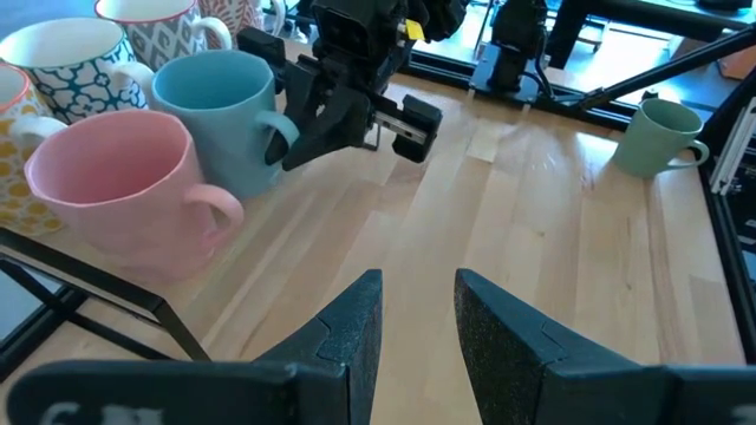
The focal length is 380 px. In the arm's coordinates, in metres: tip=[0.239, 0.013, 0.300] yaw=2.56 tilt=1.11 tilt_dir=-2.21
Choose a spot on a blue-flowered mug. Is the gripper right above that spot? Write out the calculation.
Blue-flowered mug: pixel (72, 52)
Where the gripper would land: below the picture
Offset right in the picture ≈ -0.239 m
Offset up in the picture ≈ 0.226 m
Picture right, in the arm's axes = (cos(yaw), sin(yaw)) = (cos(2.56), sin(2.56)) = (-0.836, 0.549)
Picture up, in the arm's axes = (-sin(yaw), cos(yaw)) = (-0.549, -0.836)
Move = offset right × picture right + offset up × picture up = -0.239 × (-0.836, 0.549) + 0.226 × (-0.549, -0.836) = (0.076, -0.320) m
New position = tip + move = (0.239, 0.013) + (0.076, -0.320) = (0.315, -0.307) m
Distance to move = √(0.076² + (-0.320)²) = 0.329 m
Lined up (within 0.02 m)? 0.329 ≥ 0.02, so no
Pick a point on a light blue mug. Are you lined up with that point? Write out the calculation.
Light blue mug: pixel (210, 87)
Where the gripper would land: below the picture
Offset right in the picture ≈ -0.140 m
Offset up in the picture ≈ 0.223 m
Picture right, in the arm's axes = (cos(yaw), sin(yaw)) = (cos(2.56), sin(2.56)) = (-0.836, 0.549)
Picture up, in the arm's axes = (-sin(yaw), cos(yaw)) = (-0.549, -0.836)
Move = offset right × picture right + offset up × picture up = -0.140 × (-0.836, 0.549) + 0.223 × (-0.549, -0.836) = (-0.005, -0.263) m
New position = tip + move = (0.239, 0.013) + (-0.005, -0.263) = (0.234, -0.250) m
Distance to move = √((-0.005)² + (-0.263)²) = 0.263 m
Lined up (within 0.02 m)? 0.263 ≥ 0.02, so no
